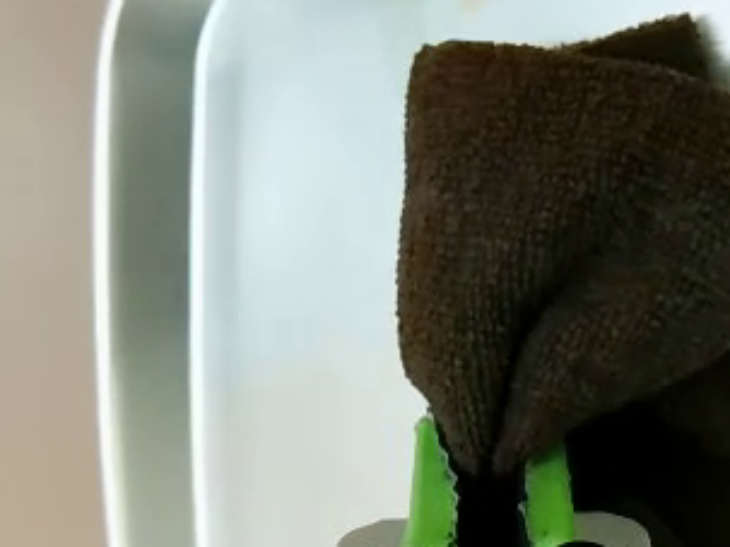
- What's the additional depth of the tray at (145, 220) compared with the cloth at (615, 230)? Tell me briefly.
- 13.5 centimeters more distance.
- Is the surface at (584, 242) further back in the scene than the surface at (162, 225)?
- No
- Is the surface at (687, 220) in excess of 5.9 centimeters from the lens?
- Yes
- closer to camera: the surface at (661, 46) or the surface at (439, 348)? Tell me briefly.
- The surface at (439, 348), by the look of it.
- I'm checking: the surface at (454, 155) further than 5.4 centimeters from the camera?
- Yes
- I'm wondering how far the tray at (145, 220) is from the cloth at (615, 230). Tell me briefly.
- Just about 17.0 centimeters.
- How far is the surface at (338, 119) from me, looking through this camera? Answer in a sentence.
- I'd estimate 22.5 centimeters.
